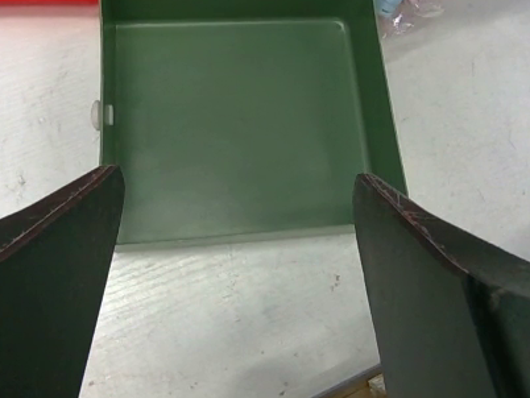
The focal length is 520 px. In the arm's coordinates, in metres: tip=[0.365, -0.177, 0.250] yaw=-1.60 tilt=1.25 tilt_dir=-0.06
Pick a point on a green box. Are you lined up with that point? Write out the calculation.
Green box: pixel (245, 103)
Spot straight below the gripper: (212, 263)
Gap right in the image ≈ 0.021 m
Gap up in the image ≈ 0.122 m
Image right, in the arm's axes = (cos(yaw), sin(yaw)) = (cos(-1.60), sin(-1.60)) = (-0.029, -1.000)
Image up, in the arm's axes = (-sin(yaw), cos(yaw)) = (1.000, -0.029)
Move = gap right × image right + gap up × image up = 0.021 × (-0.029, -1.000) + 0.122 × (1.000, -0.029) = (0.121, -0.025) m
Goal = tip + move = (0.365, -0.177) + (0.121, -0.025) = (0.486, -0.202) m
Length of the move = √(0.121² + (-0.025)²) = 0.124 m
Lined up (within 0.02 m)? 0.124 ≥ 0.02, so no
